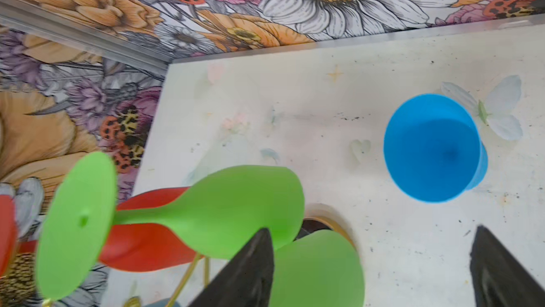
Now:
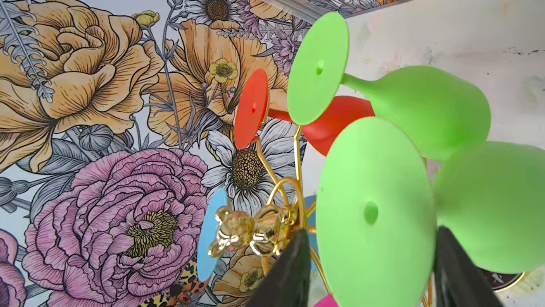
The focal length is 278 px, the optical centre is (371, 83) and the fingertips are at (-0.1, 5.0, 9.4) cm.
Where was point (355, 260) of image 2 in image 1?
out of view
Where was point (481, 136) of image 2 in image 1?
[295, 224]
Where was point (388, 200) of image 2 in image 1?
out of view
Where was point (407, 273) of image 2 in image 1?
out of view
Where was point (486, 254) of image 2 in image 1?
out of view
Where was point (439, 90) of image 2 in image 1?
[247, 195]
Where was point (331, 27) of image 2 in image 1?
[95, 170]
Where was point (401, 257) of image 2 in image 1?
out of view
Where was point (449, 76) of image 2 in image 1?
[262, 172]
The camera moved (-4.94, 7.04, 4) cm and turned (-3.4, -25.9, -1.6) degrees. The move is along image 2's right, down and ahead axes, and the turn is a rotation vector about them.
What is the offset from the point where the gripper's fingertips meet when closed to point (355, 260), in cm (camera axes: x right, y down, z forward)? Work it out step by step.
Match in image 1: out of view, so can't triangulate
Depth ≈ 11.8 cm
Right of the camera ≈ -0.7 cm
Down from the camera ≈ 7.0 cm
From the fingertips = (right, down, depth) - fingertips = (-0.7, 7.0, 11.8) - (-0.1, 5.0, 9.4) = (-0.6, 2.0, 2.4) cm
Between the fingers? no
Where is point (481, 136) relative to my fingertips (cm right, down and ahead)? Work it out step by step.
Match in image 1: (295, 224)
Lens distortion: small, but non-square pixels can throw off triangulation
Depth ≈ 25.3 cm
Right of the camera ≈ 10.0 cm
Down from the camera ≈ 4.5 cm
From the fingertips = (right, down, depth) - fingertips = (10.0, 4.5, 25.3) - (-0.1, 5.0, 9.4) = (10.1, -0.5, 15.9) cm
Between the fingers? no
